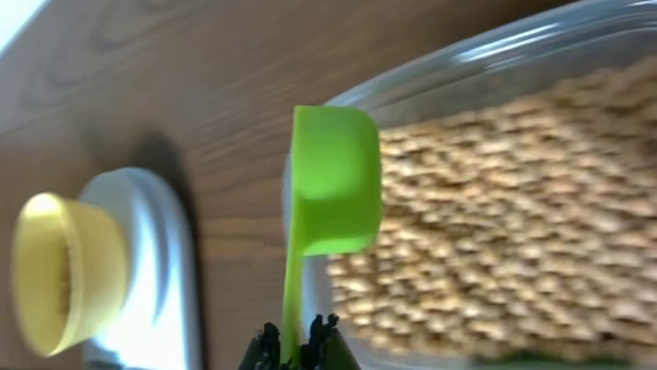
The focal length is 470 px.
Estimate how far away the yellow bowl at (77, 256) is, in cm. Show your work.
Actual span ≈ 10.1 cm
Edges: (70, 200), (70, 346)
Apparent span = 346 − 200 = 146 px
Distance from the camera = focal length × actual span ÷ apparent span = 470 × 10.1 ÷ 146 = 32.5 cm
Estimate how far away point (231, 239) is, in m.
0.33
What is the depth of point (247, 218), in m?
0.32
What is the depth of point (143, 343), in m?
0.36
